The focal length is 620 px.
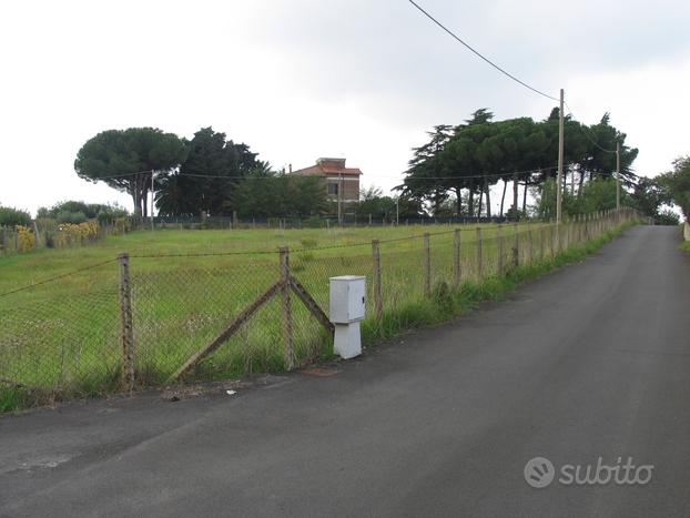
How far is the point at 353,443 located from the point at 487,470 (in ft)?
3.44

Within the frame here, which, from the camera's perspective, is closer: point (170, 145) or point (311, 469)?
point (311, 469)

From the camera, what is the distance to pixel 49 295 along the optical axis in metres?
14.7

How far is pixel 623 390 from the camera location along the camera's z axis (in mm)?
6246

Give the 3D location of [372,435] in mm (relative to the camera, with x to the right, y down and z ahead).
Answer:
(216, 1405, 4918)

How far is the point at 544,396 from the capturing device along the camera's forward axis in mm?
6039

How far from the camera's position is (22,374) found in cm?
627

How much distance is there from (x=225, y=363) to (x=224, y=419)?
59.4 inches

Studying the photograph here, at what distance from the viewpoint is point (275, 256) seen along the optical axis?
81.4ft

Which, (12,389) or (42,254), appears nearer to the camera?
(12,389)

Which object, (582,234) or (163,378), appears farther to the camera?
(582,234)

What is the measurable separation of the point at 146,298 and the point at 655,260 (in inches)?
772

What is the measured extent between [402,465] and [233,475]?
1160mm

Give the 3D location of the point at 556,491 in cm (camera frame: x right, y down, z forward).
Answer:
(134, 147, 391)

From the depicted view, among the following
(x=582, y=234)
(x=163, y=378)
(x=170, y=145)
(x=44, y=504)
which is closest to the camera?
(x=44, y=504)

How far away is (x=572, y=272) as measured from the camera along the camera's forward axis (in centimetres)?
1930

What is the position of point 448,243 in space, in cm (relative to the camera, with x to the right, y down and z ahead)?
(396, -59, 2356)

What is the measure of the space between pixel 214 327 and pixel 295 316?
1.03m

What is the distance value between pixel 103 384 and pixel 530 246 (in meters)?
15.2

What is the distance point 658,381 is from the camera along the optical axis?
6.64 m

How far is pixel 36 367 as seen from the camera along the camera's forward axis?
21.2 ft

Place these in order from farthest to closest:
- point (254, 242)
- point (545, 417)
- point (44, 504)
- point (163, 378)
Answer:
1. point (254, 242)
2. point (163, 378)
3. point (545, 417)
4. point (44, 504)

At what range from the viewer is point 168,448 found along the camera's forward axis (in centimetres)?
465
